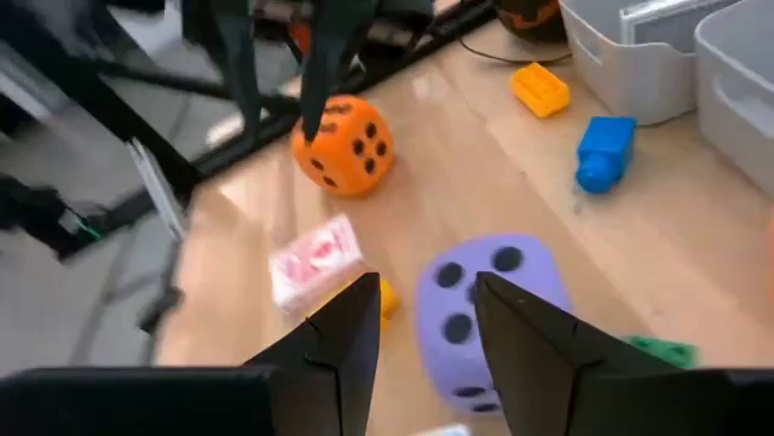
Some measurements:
If you spun the picture half a turn, which of the green block at (679, 353) or the blue block at (606, 145) would sit higher in the frame? Return JSON. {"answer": "the green block"}
If you scatter-plot the objects' pixel coordinates on matplotlib's default y-up axes without inverting them, which of the green block at (679, 353) or the blue block at (606, 145) is plotted higher? Return JSON. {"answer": "the green block"}
